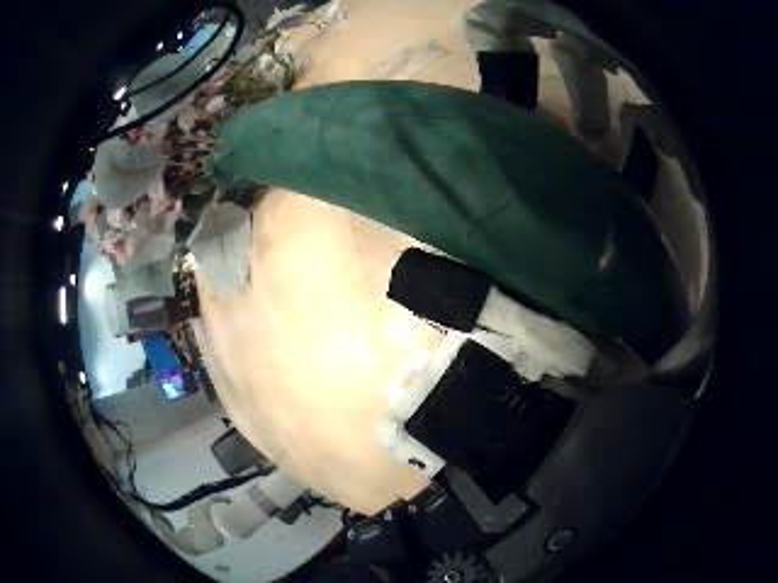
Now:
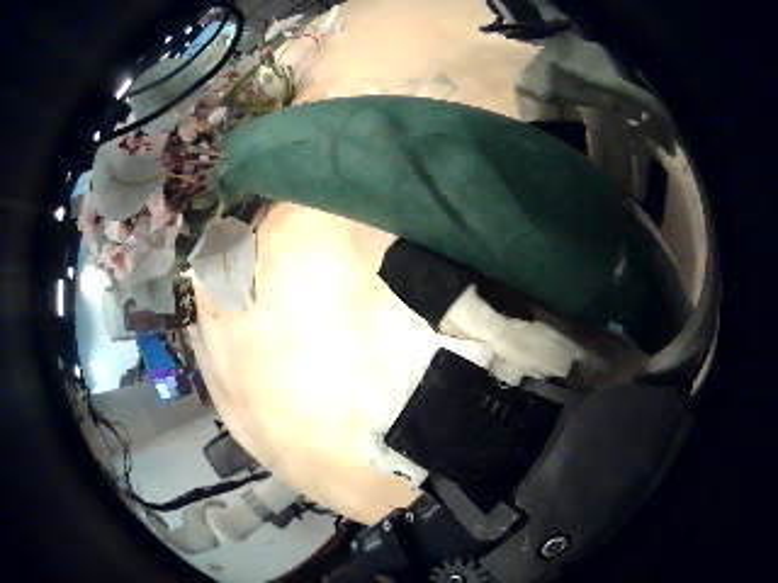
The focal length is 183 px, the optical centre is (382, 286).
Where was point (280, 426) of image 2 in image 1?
[283, 414]
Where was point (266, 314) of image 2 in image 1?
[265, 296]
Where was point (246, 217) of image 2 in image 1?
[243, 200]
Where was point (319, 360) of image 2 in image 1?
[317, 339]
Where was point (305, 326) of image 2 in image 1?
[301, 304]
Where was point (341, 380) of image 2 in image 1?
[339, 358]
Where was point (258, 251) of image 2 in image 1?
[255, 233]
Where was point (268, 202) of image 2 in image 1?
[264, 187]
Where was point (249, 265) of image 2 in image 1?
[245, 247]
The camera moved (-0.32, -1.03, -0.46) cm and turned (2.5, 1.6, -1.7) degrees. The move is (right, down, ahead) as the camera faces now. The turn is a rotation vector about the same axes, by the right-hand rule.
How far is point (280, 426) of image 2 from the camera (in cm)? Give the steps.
In image 1: (283, 414)
Lens distortion: too large to triangulate
Depth: about 14.1 cm
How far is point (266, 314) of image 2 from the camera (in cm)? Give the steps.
In image 1: (265, 296)
Lens distortion: too large to triangulate
Depth: about 11.7 cm
